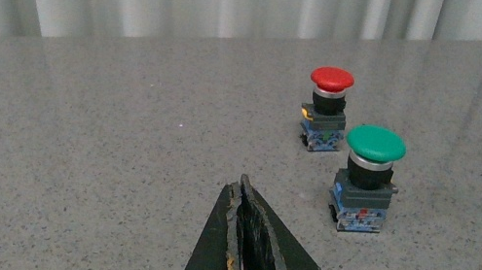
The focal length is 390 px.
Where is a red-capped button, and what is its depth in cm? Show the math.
Pixel: (331, 80)
Edge pixels: (311, 75), (353, 83)
Apparent size = sqrt((353 - 311)**2 + (83 - 75)**2) = 43 px
Physical size ~ 3.7 cm
Distance from the camera = focal length * physical size / apparent size = 390 * 3.7 / 43 = 33.6 cm
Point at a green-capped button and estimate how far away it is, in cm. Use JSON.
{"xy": [373, 143], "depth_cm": 26.1}
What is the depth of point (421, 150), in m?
0.381
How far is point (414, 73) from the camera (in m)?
0.545
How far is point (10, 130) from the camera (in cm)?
40.2
